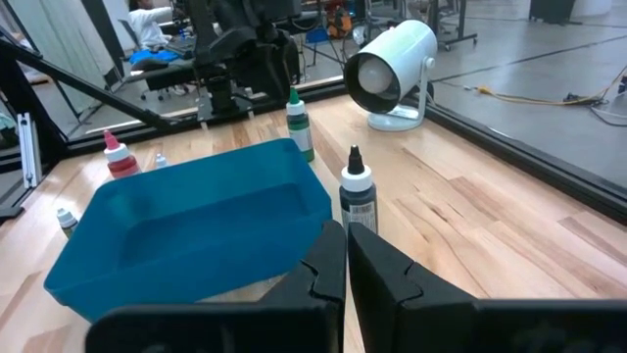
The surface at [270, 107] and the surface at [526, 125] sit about 236 cm from each other.
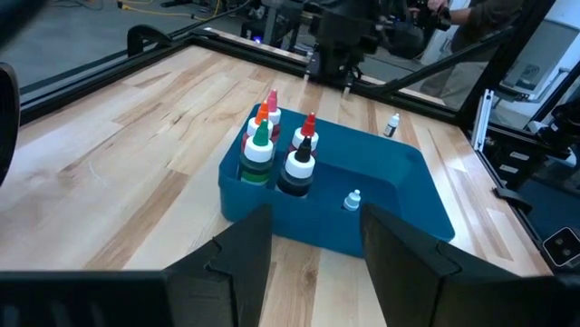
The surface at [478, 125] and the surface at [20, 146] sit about 83 cm from each other.
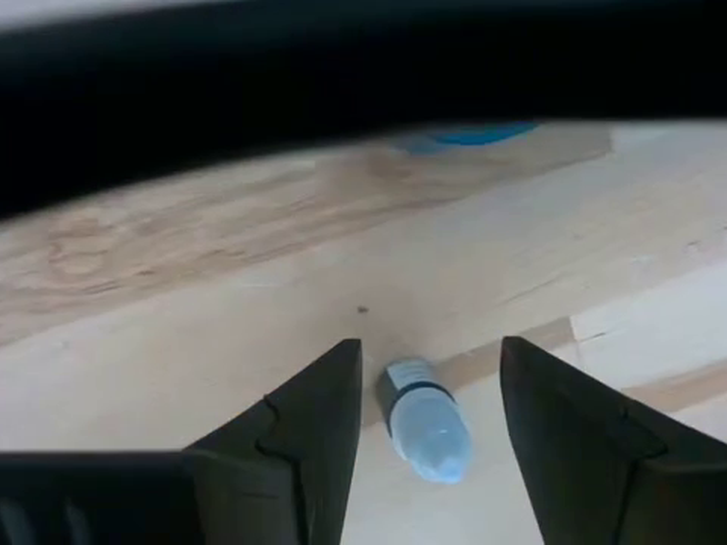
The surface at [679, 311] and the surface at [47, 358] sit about 19 cm from each other.
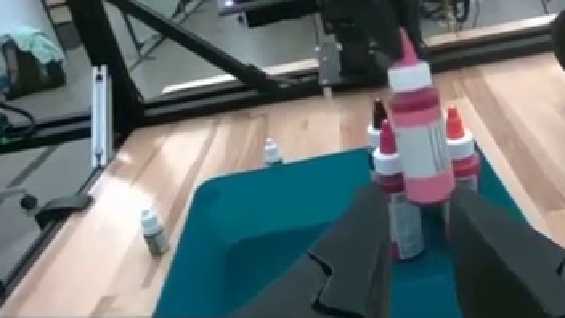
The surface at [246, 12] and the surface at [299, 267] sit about 120 cm from each other.
